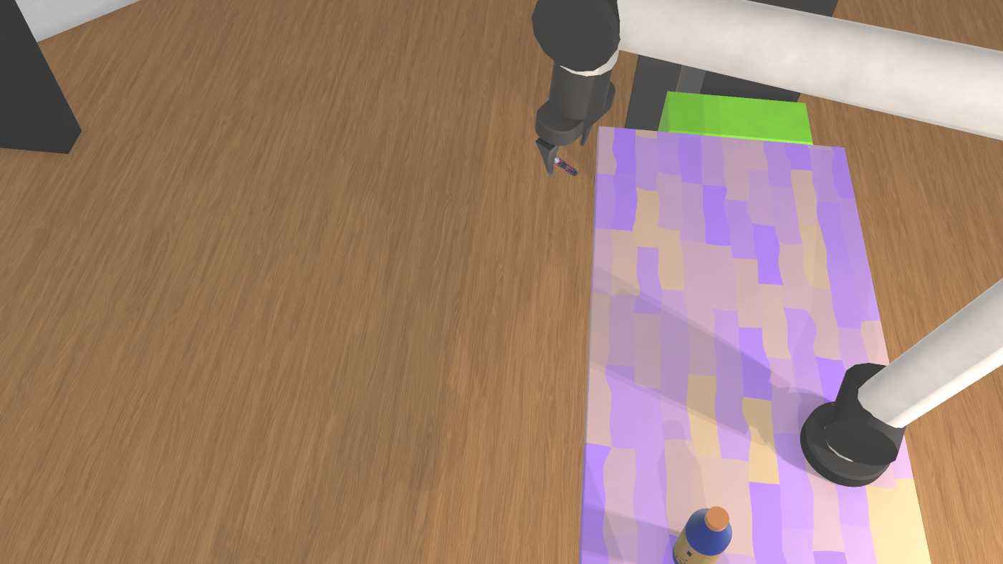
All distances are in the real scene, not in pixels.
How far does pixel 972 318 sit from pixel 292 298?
1.690m

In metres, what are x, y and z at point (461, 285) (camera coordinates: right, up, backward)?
(-0.112, -0.011, -2.297)

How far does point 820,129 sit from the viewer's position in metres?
2.711

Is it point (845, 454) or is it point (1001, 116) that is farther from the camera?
point (845, 454)

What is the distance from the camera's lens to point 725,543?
113.0cm

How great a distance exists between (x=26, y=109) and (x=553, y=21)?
2061mm

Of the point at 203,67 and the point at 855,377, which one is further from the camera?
the point at 203,67

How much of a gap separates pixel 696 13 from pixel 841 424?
0.657 metres

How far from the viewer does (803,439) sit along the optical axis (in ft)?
4.372

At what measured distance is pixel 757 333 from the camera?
1473 mm

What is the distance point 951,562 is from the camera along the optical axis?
187.6 centimetres

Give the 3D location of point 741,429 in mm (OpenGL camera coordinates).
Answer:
(393, -242, -1361)

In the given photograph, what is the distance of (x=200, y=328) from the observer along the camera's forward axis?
219.2 centimetres

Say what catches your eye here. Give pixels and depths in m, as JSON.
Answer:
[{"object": "pen", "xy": [565, 166], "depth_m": 1.190}]

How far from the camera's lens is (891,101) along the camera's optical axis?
83.0cm

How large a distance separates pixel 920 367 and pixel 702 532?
359 millimetres

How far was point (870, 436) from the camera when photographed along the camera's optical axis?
119.8cm

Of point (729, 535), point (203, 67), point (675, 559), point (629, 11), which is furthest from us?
point (203, 67)
